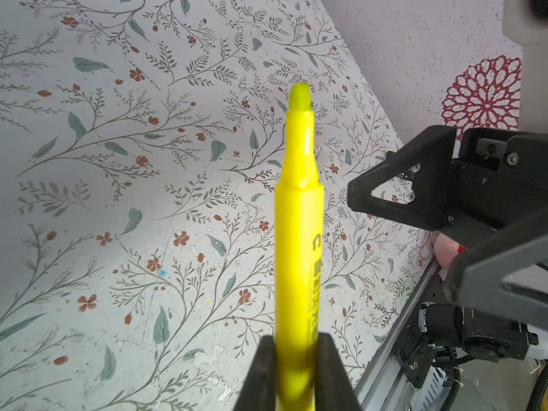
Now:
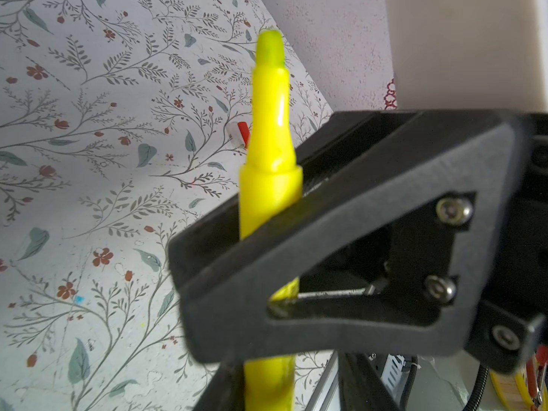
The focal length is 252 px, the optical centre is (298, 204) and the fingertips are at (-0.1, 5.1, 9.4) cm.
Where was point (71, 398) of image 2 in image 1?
[155, 356]
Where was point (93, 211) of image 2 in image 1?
[175, 197]
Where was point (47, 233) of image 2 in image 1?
[141, 213]
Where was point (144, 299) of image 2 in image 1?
[212, 280]
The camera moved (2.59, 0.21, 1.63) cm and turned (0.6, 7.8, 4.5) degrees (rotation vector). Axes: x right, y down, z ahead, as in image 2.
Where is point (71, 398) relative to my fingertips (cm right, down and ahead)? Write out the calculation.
Same point in image 1: (155, 356)
Lens distortion: small
Corrected for the turn = (155, 356) rotated by (-0.6, -7.8, -4.5) degrees = (119, 387)
Shift in x = 119 - 71 = 48 px
Pixels from centre = 119 - 298 = -179 px
Depth = (focal length · move right - pixels from centre · move ahead) / shift = (252 · 2.59 - (-179) · 1.63) / 48 = (652.68 - (-291.77)) / 48 = 944.45 / 48 = 19.7 cm
Right of the camera ≈ -17.7 cm
Down from the camera ≈ 14.3 cm
From the fingertips = (right, down, depth) - fingertips = (-17.7, 14.3, 19.7) - (-0.1, 5.1, 9.4) = (-17.6, 9.2, 10.3) cm
Between the fingers? no
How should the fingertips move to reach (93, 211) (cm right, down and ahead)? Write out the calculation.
Same point in image 1: (175, 197)
Lens distortion: small
Corrected for the turn = (175, 197) rotated by (-0.6, -7.8, -4.5) degrees = (129, 211)
Shift in x = 129 - 93 = 36 px
Pixels from centre = 129 - 298 = -169 px
Depth = (focal length · move right - pixels from centre · move ahead) / shift = (252 · 2.59 - (-169) · 1.63) / 36 = (652.68 - (-275.47)) / 36 = 928.15 / 36 = 25.8 cm
Right of the camera = (x - centre x) · depth / focal length = (93 - 298) · 25.8 / 252 = -21.0 cm
Down from the camera = (y - centre y) · depth / focal length = (211 - 204) · 25.8 / 252 = 0.7 cm
From the fingertips = (right, down, depth) - fingertips = (-21.0, 0.7, 25.8) - (-0.1, 5.1, 9.4) = (-20.9, -4.4, 16.4) cm
Between the fingers? no
